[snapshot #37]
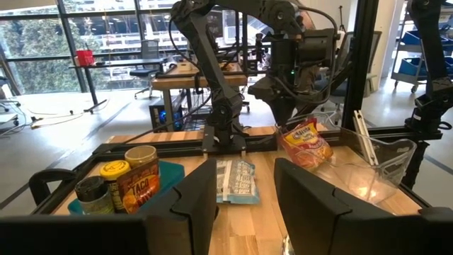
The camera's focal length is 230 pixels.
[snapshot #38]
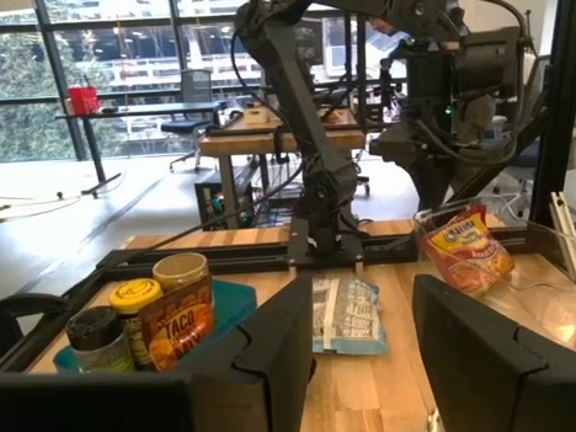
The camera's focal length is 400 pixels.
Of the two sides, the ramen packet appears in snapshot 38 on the right.
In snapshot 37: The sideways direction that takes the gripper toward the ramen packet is right.
